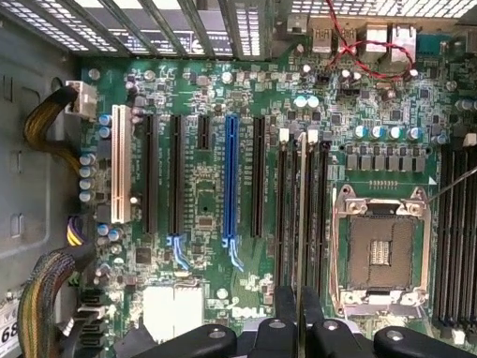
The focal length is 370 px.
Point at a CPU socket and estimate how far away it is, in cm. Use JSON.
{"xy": [378, 250], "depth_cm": 28.2}
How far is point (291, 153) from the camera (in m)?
0.275
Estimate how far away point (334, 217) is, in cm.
27.9
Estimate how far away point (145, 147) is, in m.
0.265
